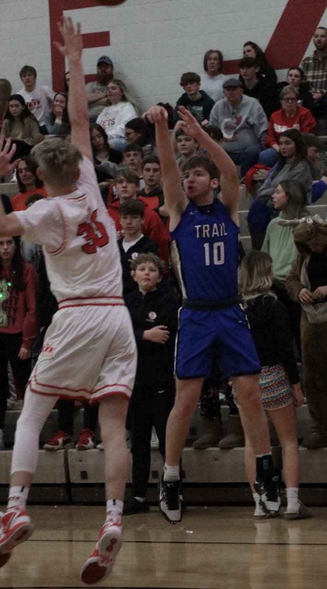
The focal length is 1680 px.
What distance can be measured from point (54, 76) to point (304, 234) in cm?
1374

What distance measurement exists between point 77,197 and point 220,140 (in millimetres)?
8757

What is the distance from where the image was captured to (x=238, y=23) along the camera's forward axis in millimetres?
22875

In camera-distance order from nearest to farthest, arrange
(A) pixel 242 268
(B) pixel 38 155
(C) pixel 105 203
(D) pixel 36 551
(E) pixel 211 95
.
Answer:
1. (B) pixel 38 155
2. (D) pixel 36 551
3. (A) pixel 242 268
4. (C) pixel 105 203
5. (E) pixel 211 95

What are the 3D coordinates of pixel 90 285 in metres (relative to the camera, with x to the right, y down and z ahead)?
(-0.34, -0.04, 7.75)

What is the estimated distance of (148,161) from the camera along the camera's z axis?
15203 mm

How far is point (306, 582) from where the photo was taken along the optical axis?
7551 millimetres

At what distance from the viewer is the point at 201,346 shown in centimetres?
977

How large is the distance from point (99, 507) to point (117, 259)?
16.1ft

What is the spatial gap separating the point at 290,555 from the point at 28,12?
17.7 meters

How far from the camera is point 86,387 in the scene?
306 inches

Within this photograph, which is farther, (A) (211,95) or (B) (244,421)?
(A) (211,95)

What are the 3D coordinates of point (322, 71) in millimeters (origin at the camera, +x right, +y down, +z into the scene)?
(1922, -2700, 20328)

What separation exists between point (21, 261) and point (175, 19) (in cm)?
1042

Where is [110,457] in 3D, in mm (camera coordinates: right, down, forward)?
(-239, 742, 7637)

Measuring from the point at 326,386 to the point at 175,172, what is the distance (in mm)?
2774

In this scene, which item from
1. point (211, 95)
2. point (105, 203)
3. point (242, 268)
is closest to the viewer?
point (242, 268)

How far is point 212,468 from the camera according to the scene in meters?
12.2

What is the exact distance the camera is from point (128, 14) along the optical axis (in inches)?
960

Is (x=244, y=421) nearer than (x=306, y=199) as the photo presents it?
Yes

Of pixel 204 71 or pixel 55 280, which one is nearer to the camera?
pixel 55 280

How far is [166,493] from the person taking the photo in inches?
403

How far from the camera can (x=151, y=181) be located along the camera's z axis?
15430mm
